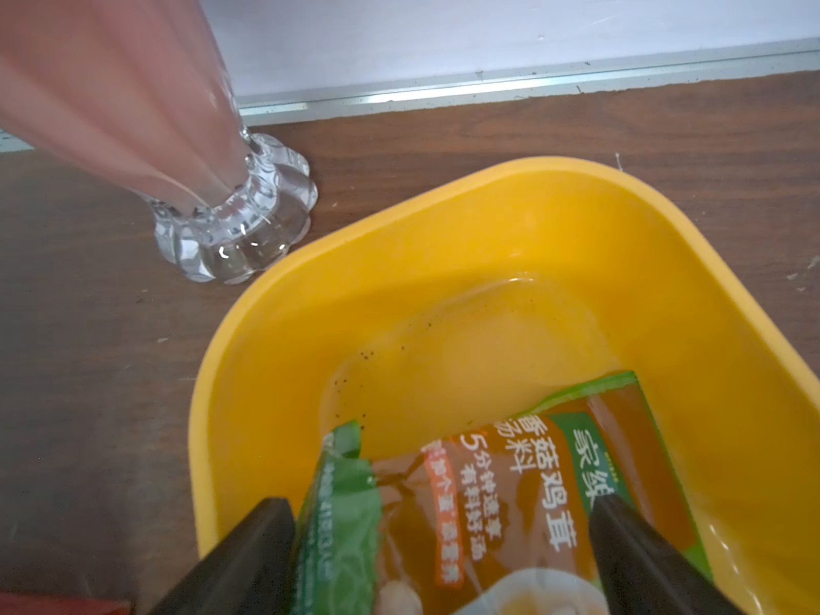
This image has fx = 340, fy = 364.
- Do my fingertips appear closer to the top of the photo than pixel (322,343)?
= no
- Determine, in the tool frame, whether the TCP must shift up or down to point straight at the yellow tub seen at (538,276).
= up
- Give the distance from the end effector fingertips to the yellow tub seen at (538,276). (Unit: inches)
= 4.7
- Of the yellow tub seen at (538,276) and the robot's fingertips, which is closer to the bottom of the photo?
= the robot's fingertips
